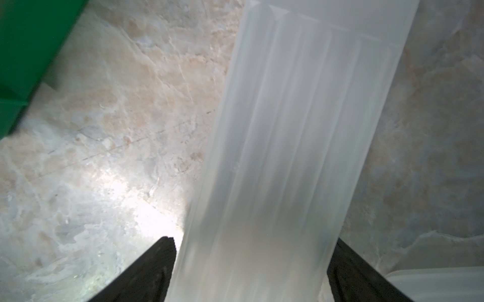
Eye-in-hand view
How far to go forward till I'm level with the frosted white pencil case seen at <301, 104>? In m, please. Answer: Roughly 0.038 metres ahead of the tips.
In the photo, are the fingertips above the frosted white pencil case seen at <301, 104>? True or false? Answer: False.
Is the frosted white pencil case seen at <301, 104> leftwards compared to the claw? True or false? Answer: False
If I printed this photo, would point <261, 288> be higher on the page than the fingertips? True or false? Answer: False.
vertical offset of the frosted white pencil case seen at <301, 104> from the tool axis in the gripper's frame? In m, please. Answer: Shift 0.065 metres up.
